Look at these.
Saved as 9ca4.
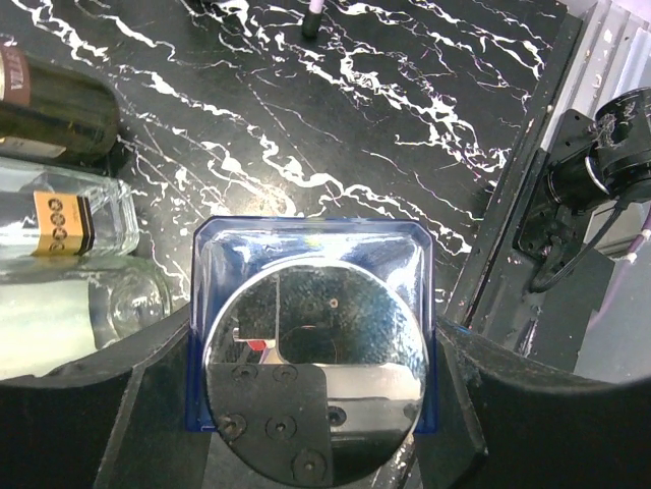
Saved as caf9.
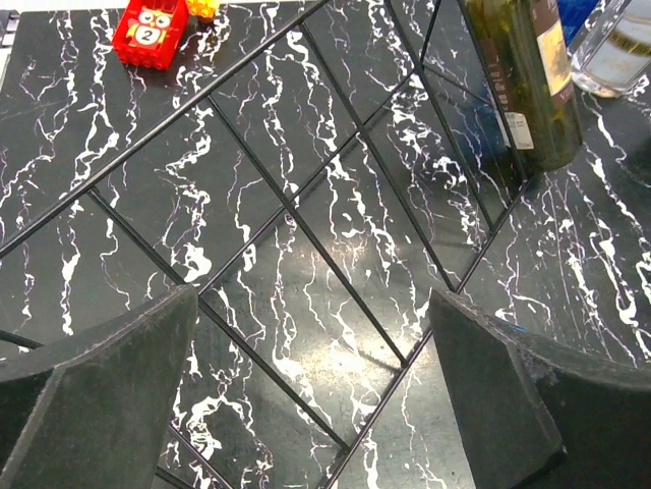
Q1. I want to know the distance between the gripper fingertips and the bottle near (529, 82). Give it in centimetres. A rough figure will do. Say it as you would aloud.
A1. Thirty-five centimetres.

